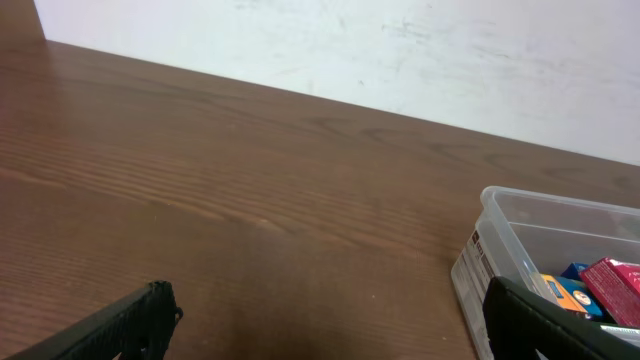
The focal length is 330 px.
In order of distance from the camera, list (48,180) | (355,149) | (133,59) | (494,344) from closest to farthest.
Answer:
(494,344) → (48,180) → (355,149) → (133,59)

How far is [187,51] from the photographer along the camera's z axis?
0.567 meters

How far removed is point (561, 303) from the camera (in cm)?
26.3

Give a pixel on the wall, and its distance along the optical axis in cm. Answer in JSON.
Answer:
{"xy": [401, 50], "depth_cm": 52.8}

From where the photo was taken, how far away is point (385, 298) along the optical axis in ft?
0.940

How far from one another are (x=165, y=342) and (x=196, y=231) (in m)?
0.227

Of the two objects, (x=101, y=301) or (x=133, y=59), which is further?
(x=133, y=59)

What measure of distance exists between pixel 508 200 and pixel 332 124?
0.308 meters

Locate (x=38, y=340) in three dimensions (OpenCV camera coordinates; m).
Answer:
(-0.186, 0.104, 0.209)

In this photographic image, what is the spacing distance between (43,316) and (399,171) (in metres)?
0.394

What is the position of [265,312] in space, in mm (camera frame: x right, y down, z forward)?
(-47, 104, 255)

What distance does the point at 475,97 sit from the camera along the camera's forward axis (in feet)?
1.846

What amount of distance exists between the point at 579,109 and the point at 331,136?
1.437 ft

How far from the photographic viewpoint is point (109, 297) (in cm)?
24.0

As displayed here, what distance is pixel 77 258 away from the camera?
260mm

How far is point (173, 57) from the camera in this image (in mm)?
576

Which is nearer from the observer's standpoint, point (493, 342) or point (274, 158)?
point (493, 342)

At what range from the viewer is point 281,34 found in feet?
1.746
